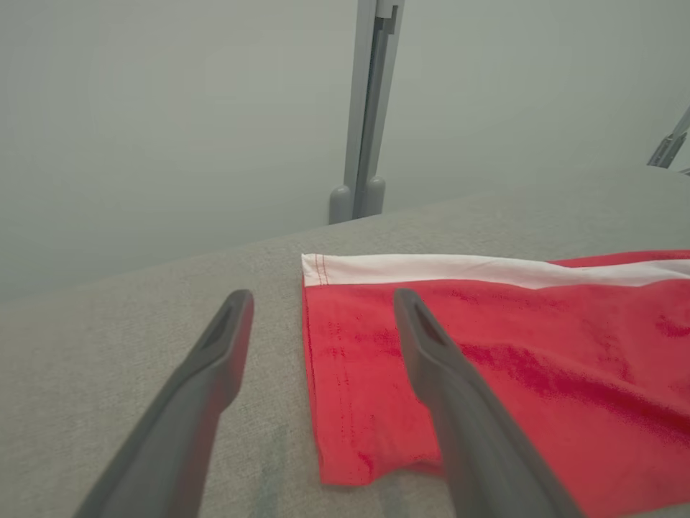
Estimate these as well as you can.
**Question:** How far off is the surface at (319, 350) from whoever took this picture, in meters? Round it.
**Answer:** Approximately 0.21 meters.

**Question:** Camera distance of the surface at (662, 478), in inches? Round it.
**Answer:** Approximately 6 inches.

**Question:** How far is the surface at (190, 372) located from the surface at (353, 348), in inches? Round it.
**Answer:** Approximately 6 inches.

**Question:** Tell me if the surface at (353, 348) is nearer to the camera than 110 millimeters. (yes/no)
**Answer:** No.

